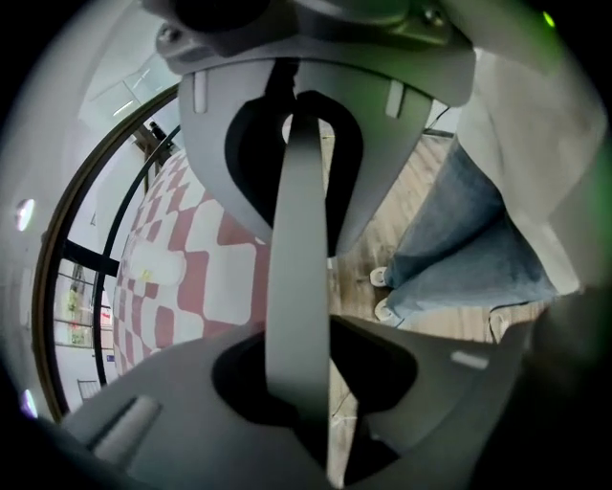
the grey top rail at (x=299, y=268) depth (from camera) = 6.0 cm
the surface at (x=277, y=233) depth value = 6.2 cm
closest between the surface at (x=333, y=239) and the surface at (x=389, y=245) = the surface at (x=333, y=239)
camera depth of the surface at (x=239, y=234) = 17.1 cm
